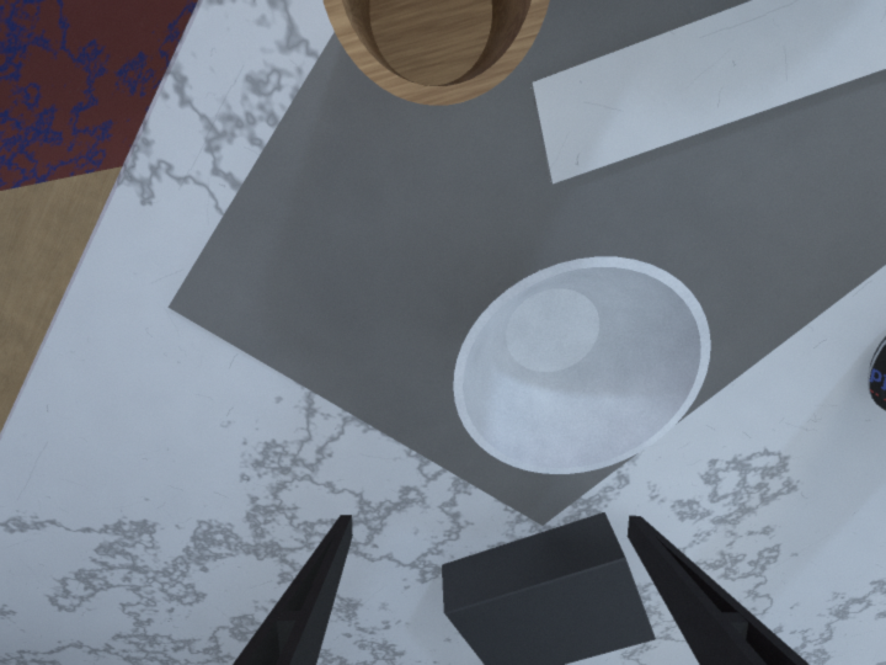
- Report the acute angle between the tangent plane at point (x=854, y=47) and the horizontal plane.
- roughly 0 degrees
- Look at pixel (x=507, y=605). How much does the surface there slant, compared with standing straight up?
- roughly 90 degrees
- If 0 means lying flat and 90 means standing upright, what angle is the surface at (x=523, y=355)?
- roughly 0 degrees
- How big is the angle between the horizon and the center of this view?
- roughly 62 degrees
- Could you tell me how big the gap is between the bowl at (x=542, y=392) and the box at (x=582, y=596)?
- roughly 8.7 cm
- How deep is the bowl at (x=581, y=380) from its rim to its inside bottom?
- roughly 3.7 cm
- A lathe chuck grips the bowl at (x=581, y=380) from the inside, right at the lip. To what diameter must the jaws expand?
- roughly 8.5 cm
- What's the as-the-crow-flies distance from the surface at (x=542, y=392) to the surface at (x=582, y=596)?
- roughly 13.3 cm
